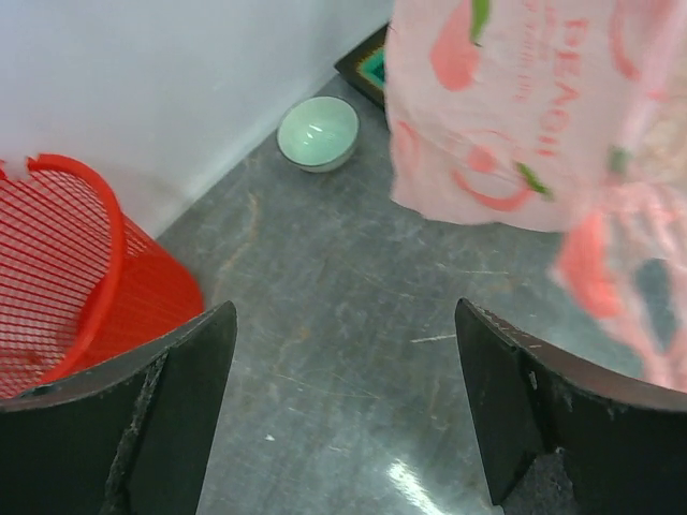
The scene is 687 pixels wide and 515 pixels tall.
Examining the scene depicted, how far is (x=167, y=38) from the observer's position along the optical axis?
18.48 inches

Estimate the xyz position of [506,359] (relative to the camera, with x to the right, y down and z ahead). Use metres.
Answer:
(0.038, 0.024, 0.101)

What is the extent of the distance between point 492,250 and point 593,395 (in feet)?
1.550

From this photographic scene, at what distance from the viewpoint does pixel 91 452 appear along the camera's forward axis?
0.220 feet

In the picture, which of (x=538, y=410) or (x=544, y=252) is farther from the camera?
(x=544, y=252)

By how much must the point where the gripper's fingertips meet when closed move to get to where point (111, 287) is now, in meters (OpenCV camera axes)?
(-0.193, 0.004, 0.192)

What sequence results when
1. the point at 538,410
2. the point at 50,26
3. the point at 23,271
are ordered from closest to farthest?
the point at 538,410, the point at 50,26, the point at 23,271

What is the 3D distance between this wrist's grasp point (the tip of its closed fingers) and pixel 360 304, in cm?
38.0

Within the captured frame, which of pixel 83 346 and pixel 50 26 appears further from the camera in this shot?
pixel 50 26

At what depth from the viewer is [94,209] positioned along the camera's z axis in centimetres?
51.1

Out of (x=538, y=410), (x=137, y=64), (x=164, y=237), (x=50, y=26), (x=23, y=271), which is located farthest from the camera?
(x=164, y=237)

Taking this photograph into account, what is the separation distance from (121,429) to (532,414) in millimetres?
80

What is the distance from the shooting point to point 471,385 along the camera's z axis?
130 mm

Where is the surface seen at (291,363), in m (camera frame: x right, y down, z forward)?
(-0.072, 0.128, 0.517)

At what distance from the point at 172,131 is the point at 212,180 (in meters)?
0.099

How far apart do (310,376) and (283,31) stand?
0.459 m

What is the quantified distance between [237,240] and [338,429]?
11.22 inches

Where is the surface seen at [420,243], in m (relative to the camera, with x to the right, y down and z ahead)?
(0.090, -0.020, 0.540)

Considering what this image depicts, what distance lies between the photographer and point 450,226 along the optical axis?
54.0 cm

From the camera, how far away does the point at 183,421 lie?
0.102m

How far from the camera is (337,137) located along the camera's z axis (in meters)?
0.577

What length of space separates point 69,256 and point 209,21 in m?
0.348

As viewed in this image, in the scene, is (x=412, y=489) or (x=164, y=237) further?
(x=164, y=237)

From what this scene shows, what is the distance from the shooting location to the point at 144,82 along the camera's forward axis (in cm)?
48.2

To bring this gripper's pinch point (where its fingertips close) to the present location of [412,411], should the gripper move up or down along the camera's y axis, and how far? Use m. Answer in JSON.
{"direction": "down", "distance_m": 0.154}

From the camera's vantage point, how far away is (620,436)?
0.192ft

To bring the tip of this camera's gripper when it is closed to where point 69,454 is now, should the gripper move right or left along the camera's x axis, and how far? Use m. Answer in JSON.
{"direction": "left", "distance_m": 0.040}
